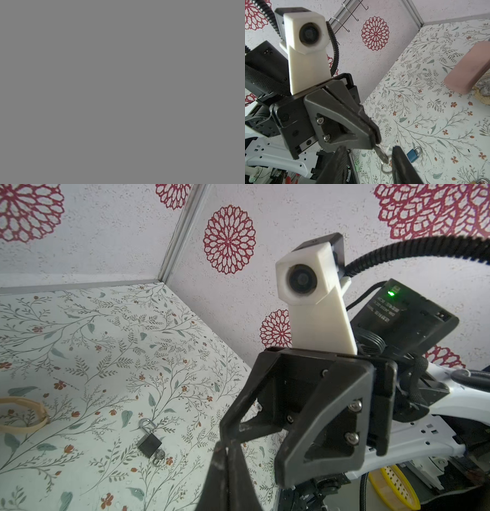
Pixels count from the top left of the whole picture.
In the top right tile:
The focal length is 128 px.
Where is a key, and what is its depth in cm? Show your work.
Position in the image: (378, 152)
Opposite edges: (375, 146), (388, 163)
Size in the image = sqrt((388 - 375)**2 + (163 - 146)**2) = 21 px
True size ~ 1.8 cm
Distance from the camera = focal length * true size / size in the image = 128 * 1.8 / 21 = 11.0 cm
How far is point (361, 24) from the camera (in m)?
0.682
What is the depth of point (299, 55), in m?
0.130
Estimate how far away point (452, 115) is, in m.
0.354
